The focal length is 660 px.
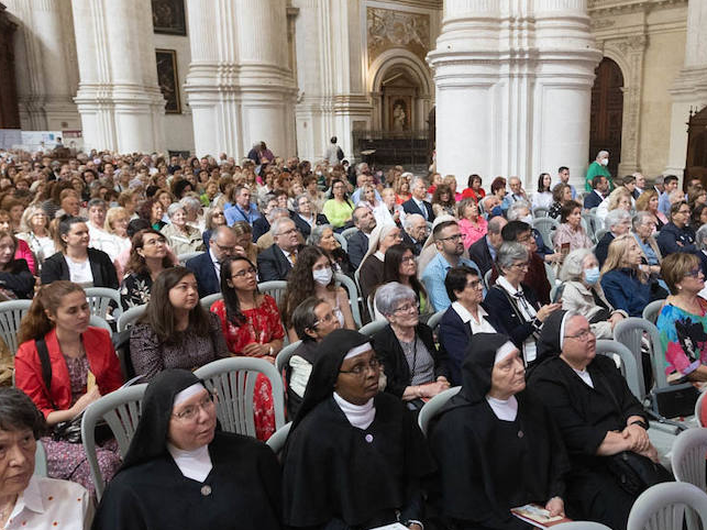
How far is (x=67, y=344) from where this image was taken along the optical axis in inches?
138

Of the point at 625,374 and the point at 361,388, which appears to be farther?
the point at 625,374

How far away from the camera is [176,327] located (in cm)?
365

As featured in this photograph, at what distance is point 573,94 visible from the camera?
961 centimetres

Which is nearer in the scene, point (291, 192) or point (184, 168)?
point (291, 192)

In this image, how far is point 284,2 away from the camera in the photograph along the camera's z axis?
17186mm

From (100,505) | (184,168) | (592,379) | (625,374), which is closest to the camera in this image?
(100,505)

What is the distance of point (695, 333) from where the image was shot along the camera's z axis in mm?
3593

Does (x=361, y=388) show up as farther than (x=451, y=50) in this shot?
No

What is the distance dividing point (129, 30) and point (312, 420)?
1739cm

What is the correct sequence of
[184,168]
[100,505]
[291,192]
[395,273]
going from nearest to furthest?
[100,505] → [395,273] → [291,192] → [184,168]

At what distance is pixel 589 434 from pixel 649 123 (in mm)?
16617

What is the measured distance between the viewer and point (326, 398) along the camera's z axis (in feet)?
8.10

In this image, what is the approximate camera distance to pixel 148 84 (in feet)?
61.1

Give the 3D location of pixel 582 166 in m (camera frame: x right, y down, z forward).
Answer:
(3.70, -1.57, 10.17)

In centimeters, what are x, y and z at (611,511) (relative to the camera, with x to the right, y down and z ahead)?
(107, 102, 256)

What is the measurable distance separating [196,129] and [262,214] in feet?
28.1

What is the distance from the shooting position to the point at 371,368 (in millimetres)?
2391

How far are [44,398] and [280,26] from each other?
14287 mm

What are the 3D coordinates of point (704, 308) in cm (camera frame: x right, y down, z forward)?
(215, 27, 374)

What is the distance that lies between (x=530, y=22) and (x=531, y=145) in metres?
1.79

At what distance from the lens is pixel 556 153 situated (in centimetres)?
988

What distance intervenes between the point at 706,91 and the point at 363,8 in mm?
10611
